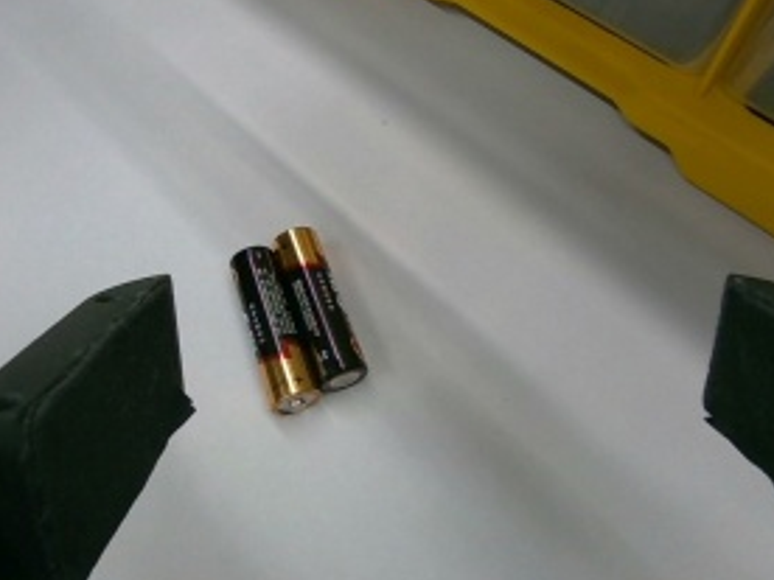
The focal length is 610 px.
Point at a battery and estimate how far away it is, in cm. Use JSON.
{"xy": [284, 362], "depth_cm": 16.2}
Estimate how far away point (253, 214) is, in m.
0.200
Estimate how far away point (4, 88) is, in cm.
23.4
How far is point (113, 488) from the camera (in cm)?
7.5
